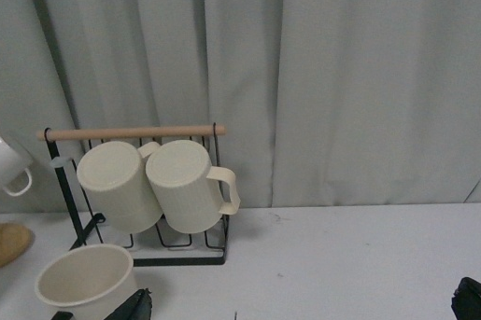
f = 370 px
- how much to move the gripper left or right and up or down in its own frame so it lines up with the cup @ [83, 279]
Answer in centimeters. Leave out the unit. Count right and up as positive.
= -20.3, -20.7
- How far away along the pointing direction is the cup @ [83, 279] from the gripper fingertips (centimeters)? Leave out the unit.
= 24.2
